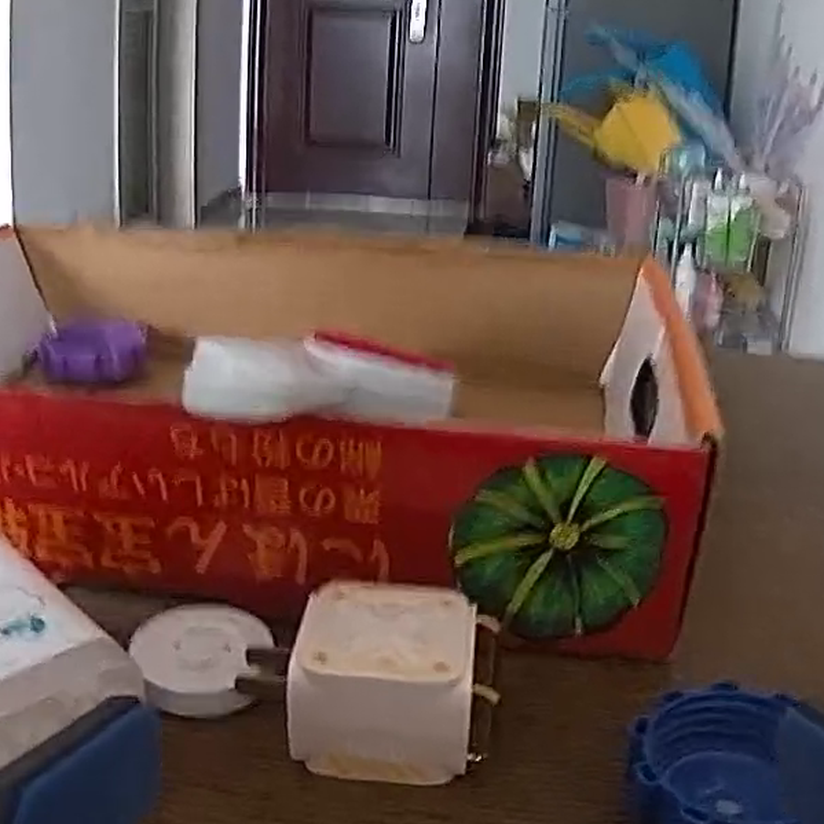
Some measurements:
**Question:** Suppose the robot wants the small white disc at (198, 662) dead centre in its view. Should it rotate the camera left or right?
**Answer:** Left.

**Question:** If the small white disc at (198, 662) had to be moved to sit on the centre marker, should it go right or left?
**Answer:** Right.

